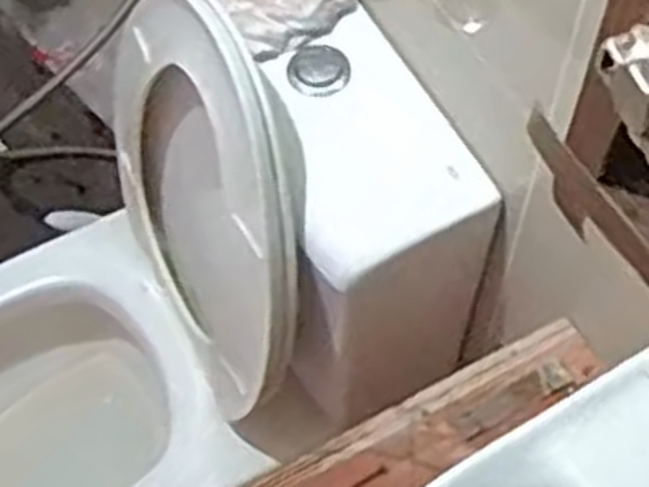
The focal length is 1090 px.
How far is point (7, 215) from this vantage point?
1.430 meters

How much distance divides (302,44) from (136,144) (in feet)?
0.797

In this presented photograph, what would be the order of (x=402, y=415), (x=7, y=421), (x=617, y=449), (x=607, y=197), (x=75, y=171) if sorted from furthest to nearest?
(x=75, y=171), (x=7, y=421), (x=402, y=415), (x=617, y=449), (x=607, y=197)

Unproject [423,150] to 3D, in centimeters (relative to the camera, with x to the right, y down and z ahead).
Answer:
(8.0, -7.5, 87.5)

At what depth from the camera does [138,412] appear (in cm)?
135.4

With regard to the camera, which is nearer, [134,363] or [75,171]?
[134,363]

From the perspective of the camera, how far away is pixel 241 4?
93.3cm

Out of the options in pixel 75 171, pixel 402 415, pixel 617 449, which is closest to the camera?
pixel 617 449

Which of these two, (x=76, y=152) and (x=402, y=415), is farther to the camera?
(x=76, y=152)

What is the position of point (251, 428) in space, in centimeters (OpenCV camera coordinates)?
(-6.9, 17.3, 102.9)

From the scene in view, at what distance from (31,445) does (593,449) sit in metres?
0.810

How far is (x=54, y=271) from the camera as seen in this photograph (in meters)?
1.187

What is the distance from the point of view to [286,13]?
3.034ft

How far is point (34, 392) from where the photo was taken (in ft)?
4.259

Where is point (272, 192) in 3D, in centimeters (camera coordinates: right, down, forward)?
(-4.0, -3.9, 83.1)

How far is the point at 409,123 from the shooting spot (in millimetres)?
890

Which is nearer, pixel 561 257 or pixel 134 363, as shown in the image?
pixel 561 257

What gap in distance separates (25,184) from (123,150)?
0.406 meters

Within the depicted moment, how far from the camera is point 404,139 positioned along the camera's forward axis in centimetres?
88.5

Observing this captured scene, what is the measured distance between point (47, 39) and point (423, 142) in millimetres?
1092

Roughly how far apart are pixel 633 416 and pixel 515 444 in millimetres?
79

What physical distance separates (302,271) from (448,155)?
5.91 inches

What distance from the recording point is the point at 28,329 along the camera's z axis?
47.67 inches
